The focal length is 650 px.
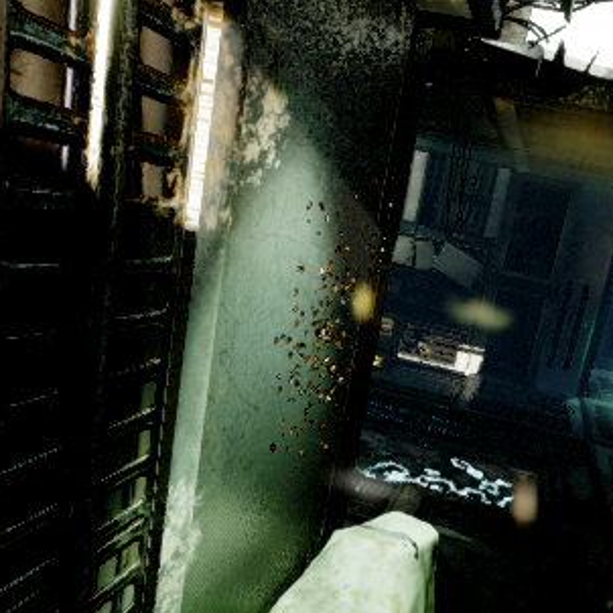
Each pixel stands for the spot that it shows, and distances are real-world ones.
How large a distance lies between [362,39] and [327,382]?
143cm

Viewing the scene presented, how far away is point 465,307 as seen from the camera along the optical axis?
45.2ft

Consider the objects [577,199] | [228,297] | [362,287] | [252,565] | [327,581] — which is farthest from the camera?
[577,199]

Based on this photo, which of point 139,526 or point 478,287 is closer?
point 139,526

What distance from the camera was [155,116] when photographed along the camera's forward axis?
1494 mm

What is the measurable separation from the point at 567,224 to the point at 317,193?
37.9ft

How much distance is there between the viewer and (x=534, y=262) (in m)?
12.9

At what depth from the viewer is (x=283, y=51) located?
197cm

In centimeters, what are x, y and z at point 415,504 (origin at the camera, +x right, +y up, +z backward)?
(115, -210, -664)

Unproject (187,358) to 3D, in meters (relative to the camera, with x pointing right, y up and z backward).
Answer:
(-0.29, -0.14, -1.74)

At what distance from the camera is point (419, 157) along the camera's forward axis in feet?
45.5

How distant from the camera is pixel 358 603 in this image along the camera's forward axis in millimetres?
2195

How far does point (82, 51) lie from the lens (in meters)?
1.27

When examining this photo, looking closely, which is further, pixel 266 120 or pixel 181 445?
pixel 266 120

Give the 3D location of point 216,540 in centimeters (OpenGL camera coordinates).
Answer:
(-30, -79, -220)

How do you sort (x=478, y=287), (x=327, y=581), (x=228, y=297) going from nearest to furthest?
(x=228, y=297) → (x=327, y=581) → (x=478, y=287)

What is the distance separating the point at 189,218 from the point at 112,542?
31.6 inches

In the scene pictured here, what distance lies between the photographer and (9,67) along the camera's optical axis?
1138 millimetres

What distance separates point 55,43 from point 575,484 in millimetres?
8418

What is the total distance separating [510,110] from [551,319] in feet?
23.1

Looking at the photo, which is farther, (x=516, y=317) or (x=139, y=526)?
(x=516, y=317)

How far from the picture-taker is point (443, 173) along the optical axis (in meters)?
13.7

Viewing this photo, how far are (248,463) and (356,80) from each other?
1.48 m
